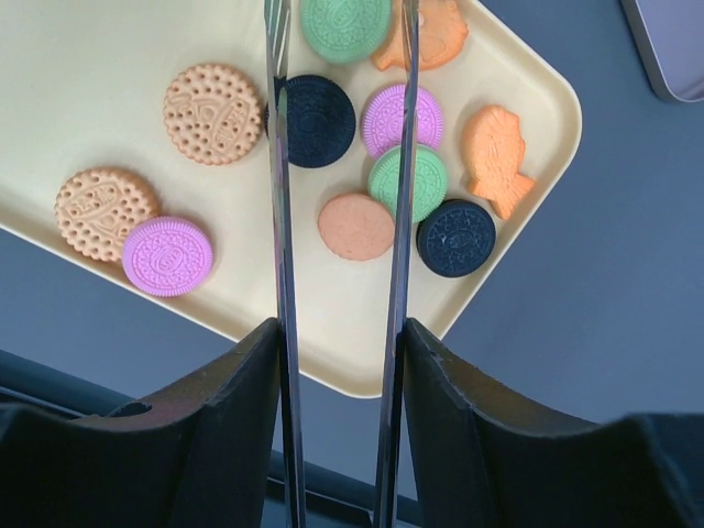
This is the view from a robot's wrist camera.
In a mirrored copy of the camera image, which side of the round orange cookie at <211, 103> would the green cookie at <431, 173> appear on: left or right? left
Which of the green cookie at <431, 173> or the round orange cookie at <211, 103> could be slid right, as the camera sees it, without getting any closer to the other? the green cookie
